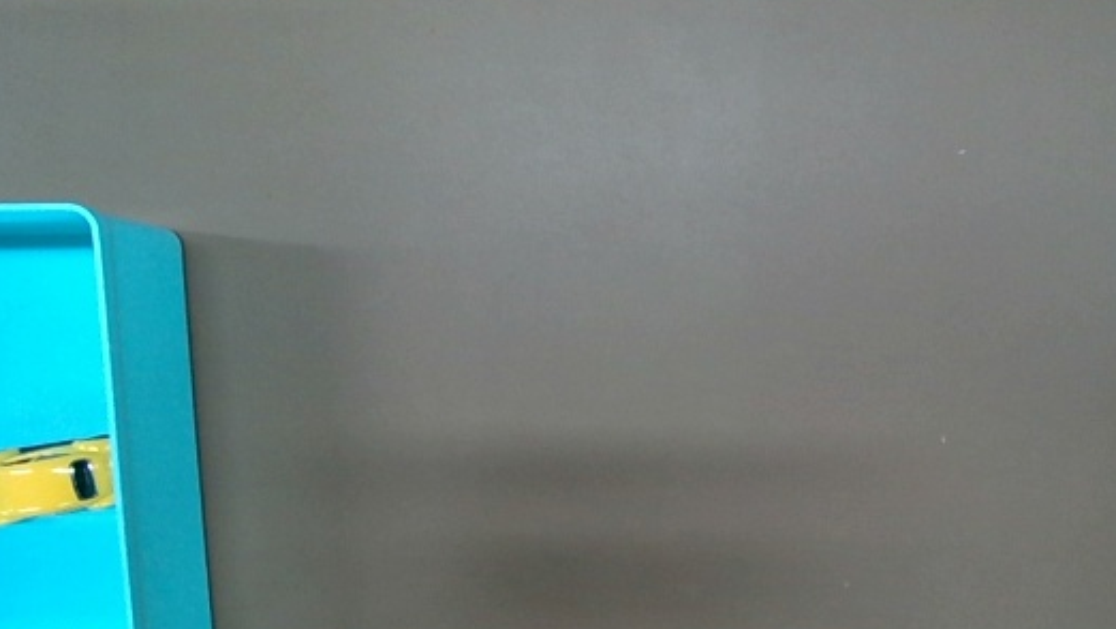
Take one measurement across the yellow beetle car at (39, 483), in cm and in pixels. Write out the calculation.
True size: about 4.6 cm
Edge pixels: (34, 445), (45, 515)
Size in pixels = sqrt((45 - 34)^2 + (515 - 445)^2) = 71 px
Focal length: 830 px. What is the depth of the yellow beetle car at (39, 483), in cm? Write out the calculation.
Depth = focal length * true size / size in pixels = 830 * 4.6 / 71 = 53.8 cm
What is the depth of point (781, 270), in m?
0.552
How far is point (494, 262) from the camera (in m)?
0.547
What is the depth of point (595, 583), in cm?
57.6
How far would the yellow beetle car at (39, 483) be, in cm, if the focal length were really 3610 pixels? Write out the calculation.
Depth = focal length * true size / size in pixels = 3610 * 4.6 / 71 = 233.9 cm
